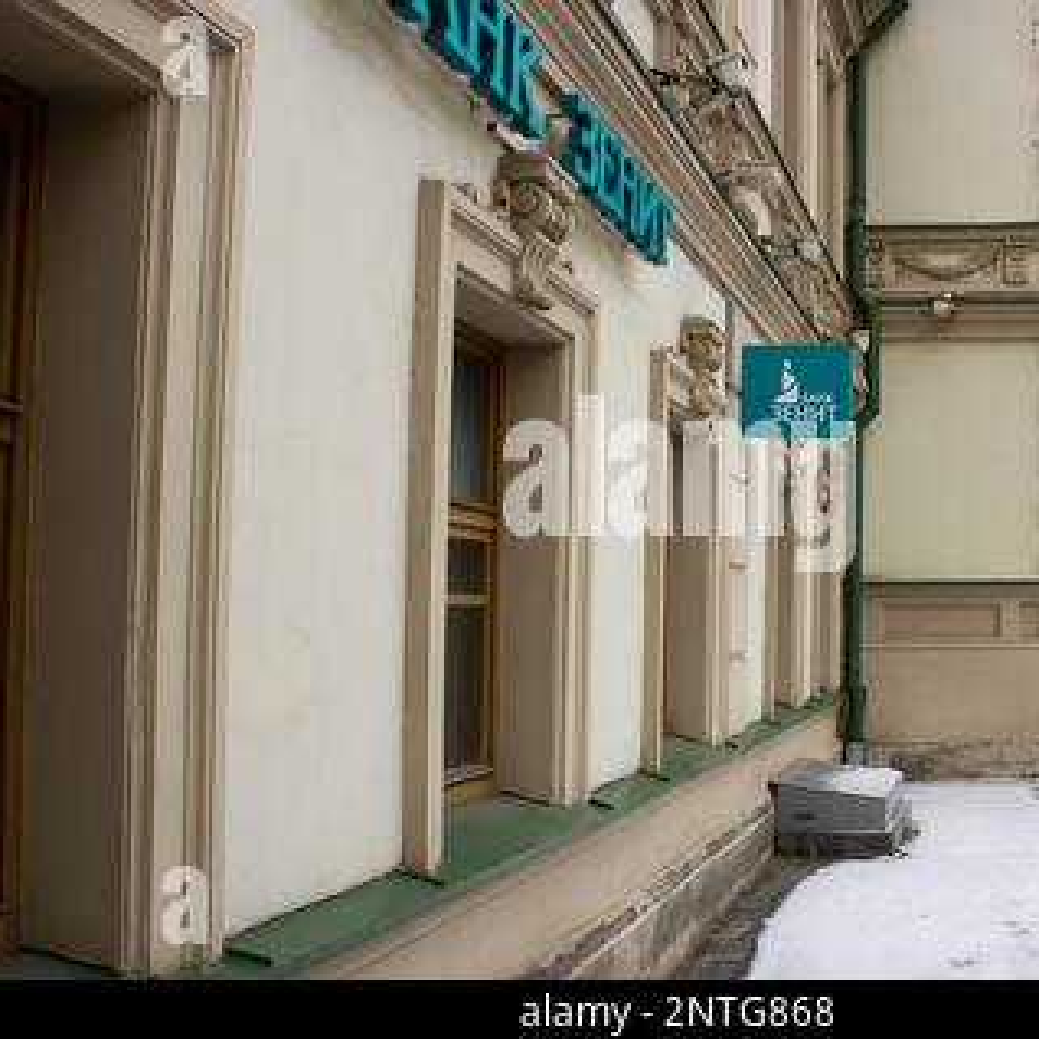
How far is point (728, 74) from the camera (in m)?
7.37
